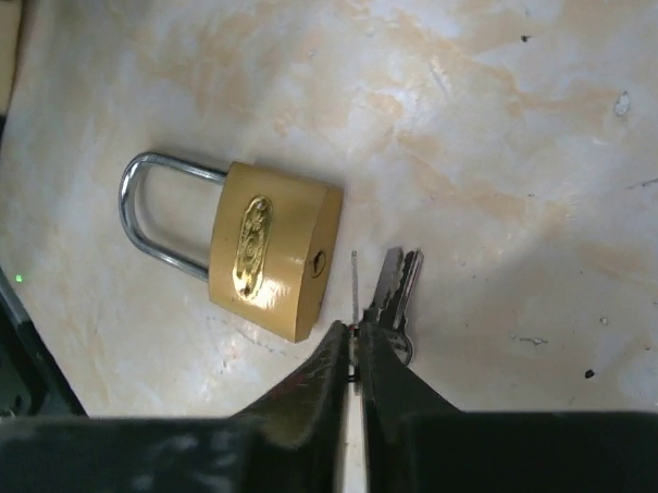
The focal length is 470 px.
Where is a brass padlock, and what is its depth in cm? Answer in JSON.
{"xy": [278, 211], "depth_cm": 16.1}
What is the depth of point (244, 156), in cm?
18.6
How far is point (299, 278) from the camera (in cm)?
16.0
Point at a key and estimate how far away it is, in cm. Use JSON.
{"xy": [399, 271], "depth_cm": 15.7}
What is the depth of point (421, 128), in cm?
14.8
